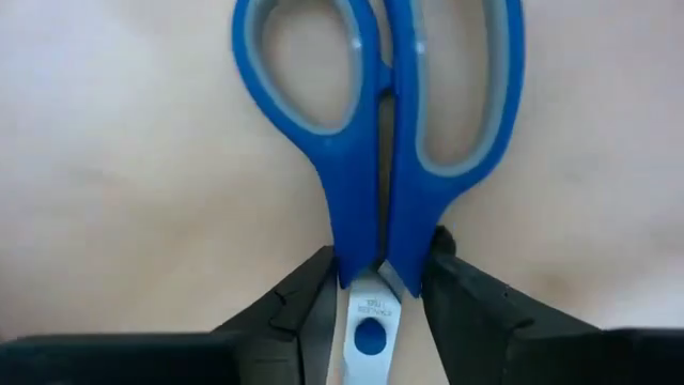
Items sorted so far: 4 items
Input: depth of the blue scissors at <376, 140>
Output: 0.090 meters
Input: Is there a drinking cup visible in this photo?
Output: No, there is not.
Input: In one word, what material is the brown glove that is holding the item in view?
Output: Gripper
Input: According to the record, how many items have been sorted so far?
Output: 4 items.
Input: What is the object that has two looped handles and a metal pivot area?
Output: A pair of scissors.
